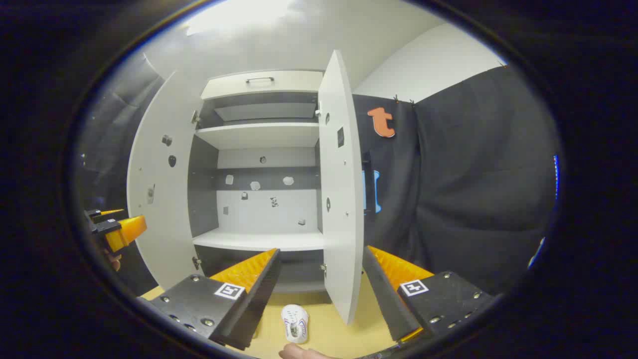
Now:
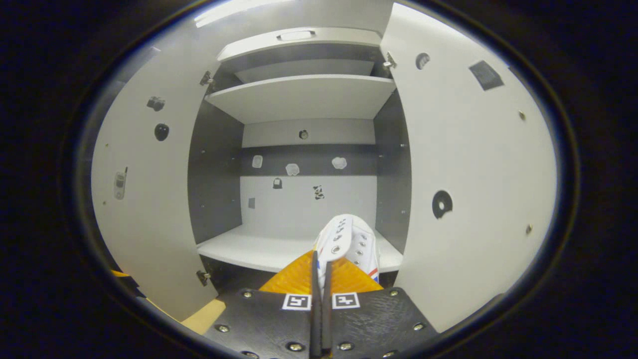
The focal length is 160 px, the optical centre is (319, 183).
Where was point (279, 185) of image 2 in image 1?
[245, 197]
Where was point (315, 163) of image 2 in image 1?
[271, 181]
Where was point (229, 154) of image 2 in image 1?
[209, 174]
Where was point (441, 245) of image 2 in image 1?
[330, 226]
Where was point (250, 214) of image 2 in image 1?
[225, 219]
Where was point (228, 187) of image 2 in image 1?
[208, 198]
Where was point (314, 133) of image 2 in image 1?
[270, 159]
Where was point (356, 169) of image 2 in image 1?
[300, 185]
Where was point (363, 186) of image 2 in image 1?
[306, 197]
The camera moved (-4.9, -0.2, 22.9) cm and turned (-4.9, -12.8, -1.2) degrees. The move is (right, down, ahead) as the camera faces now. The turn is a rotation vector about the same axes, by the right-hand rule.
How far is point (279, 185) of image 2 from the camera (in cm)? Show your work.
Same point in image 1: (245, 197)
Lens distortion: small
Corrected for the turn = (245, 197) rotated by (4.9, 12.8, 1.2) degrees = (285, 182)
Parallax in x = 285 − 279 = 6 px, too small to triangulate
Depth ≈ 57.9 cm
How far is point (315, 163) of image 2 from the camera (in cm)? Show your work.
Same point in image 1: (271, 181)
Lens distortion: small
Corrected for the turn = (271, 181) rotated by (4.9, 12.8, 1.2) degrees = (308, 167)
Parallax in x = 308 − 315 = -7 px, too small to triangulate
Depth ≈ 57.3 cm
